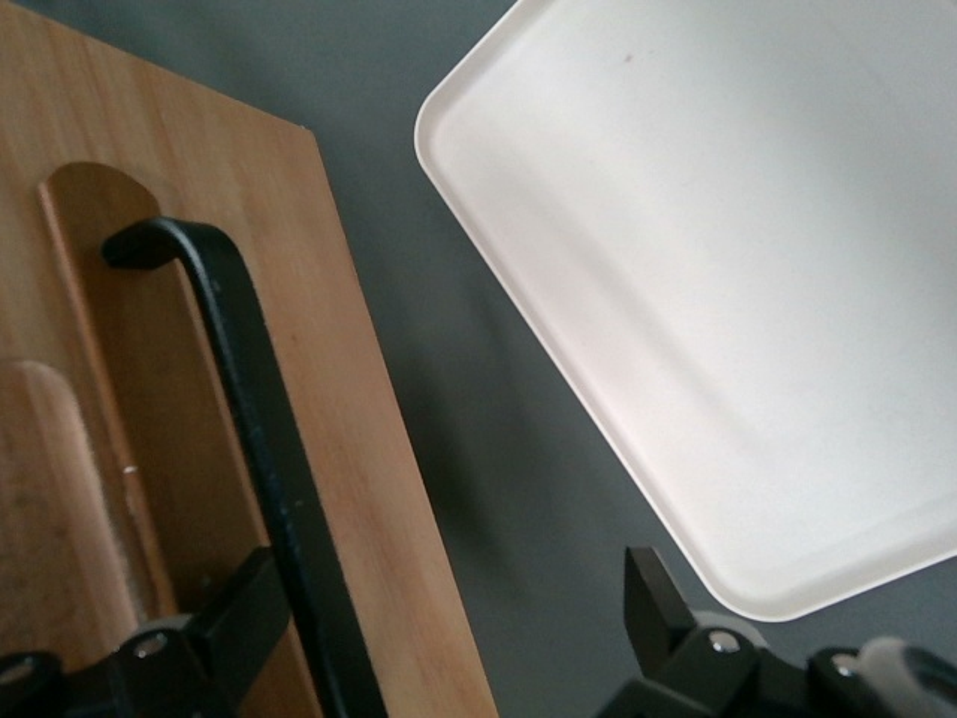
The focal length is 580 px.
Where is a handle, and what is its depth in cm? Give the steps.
Pixel: (314, 582)
Edge pixels: (154, 218), (376, 680)
Apparent span = sqrt((376 - 154)^2 + (680 - 218)^2) = 513 px
Real span ≈ 11.3 cm
Distance = focal length * real span / apparent span = 580 * 11.3 / 513 = 12.8 cm
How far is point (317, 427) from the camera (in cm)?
18.3
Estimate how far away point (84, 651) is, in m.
0.114
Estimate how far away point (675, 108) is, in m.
0.326
